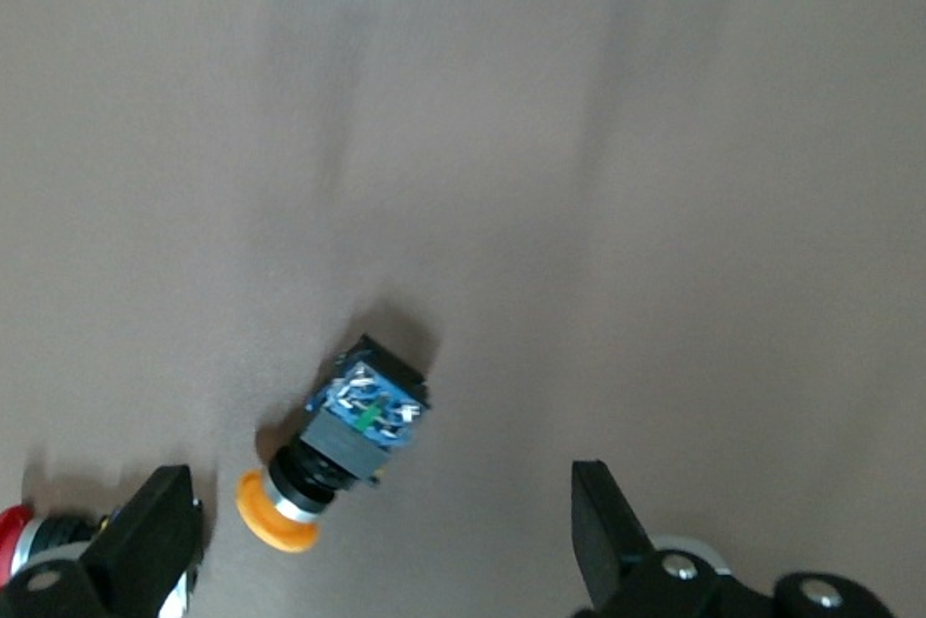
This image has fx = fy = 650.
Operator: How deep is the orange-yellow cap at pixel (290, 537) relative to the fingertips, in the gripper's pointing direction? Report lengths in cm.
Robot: 7.3 centimeters
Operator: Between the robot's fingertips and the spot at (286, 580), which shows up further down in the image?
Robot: the spot at (286, 580)
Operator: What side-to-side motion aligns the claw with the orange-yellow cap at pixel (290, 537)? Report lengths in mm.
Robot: left 40 millimeters
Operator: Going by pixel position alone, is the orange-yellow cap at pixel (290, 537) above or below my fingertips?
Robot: below
